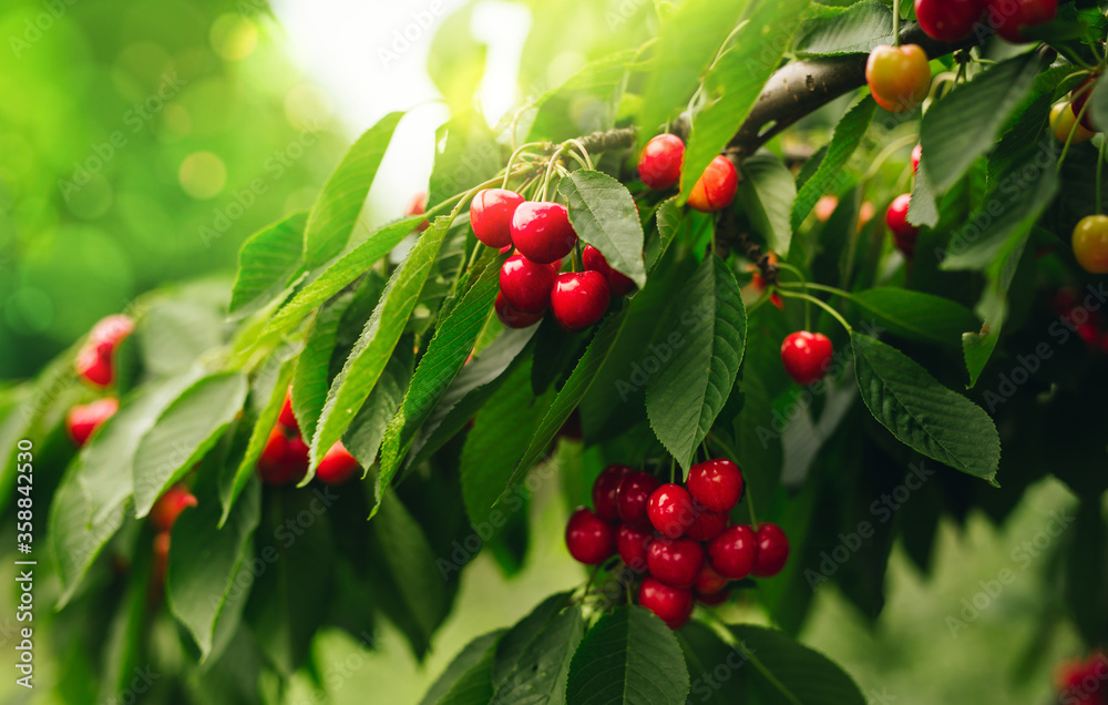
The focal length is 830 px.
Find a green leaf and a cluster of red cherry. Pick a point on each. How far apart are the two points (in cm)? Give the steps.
Green leaf: pixel (376, 341), depth ≈ 26.1 cm
Cluster of red cherry: pixel (676, 535), depth ≈ 29.3 cm
Gap across the image ≈ 12.1 cm
Depth gap = 29.3 - 26.1 = 3.2 cm
Straight-line distance = √(gap across the image² + depth gap²) = √(12.1² + 3.2²) = 12.5 cm
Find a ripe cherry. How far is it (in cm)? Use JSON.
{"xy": [898, 77], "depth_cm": 25.2}
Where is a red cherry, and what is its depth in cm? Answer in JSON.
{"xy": [542, 231], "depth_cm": 25.8}
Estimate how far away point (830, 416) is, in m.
0.432
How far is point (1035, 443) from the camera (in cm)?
42.2
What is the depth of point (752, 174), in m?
0.337
